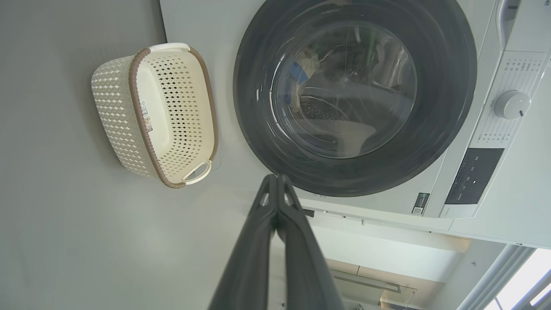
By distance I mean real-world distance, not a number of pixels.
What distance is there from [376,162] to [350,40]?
28.4 centimetres

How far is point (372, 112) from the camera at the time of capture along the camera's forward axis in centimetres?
50.6

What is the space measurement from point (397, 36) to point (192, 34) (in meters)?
0.452

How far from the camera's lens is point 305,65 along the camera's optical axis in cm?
49.1

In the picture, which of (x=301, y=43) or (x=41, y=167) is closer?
(x=41, y=167)

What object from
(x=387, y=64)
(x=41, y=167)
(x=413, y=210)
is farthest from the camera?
(x=413, y=210)

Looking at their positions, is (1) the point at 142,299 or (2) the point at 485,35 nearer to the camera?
(2) the point at 485,35

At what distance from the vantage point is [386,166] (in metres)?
0.499

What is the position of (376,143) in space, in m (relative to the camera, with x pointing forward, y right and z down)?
(0.505, 0.244, -0.050)

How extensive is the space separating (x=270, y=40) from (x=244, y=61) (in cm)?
7.2

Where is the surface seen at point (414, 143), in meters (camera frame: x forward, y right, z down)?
(0.458, 0.308, -0.046)

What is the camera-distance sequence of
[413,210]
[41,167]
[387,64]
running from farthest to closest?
1. [413,210]
2. [387,64]
3. [41,167]

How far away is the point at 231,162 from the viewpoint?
613mm

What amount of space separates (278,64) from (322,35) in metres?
0.113

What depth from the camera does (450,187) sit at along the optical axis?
20.10 inches

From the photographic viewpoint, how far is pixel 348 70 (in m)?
0.476

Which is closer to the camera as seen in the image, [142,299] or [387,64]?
[387,64]

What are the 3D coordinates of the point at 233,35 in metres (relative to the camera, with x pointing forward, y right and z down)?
(0.477, -0.099, -0.298)

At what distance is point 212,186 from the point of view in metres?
0.666

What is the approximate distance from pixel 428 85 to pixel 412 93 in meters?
0.031

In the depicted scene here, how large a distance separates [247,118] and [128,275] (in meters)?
0.517

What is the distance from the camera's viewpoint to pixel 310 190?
0.561 meters

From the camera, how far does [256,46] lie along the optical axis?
17.83 inches
